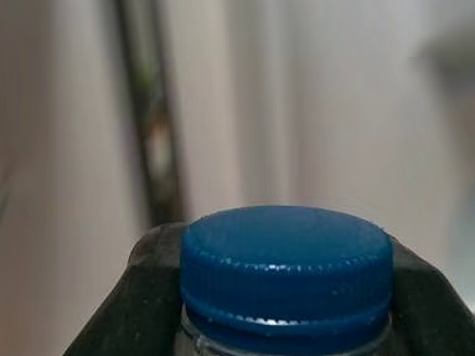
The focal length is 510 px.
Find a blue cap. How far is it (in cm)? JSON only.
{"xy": [288, 282], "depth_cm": 5.9}
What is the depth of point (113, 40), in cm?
31.9
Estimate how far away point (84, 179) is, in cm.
36.1
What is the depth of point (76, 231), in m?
0.384
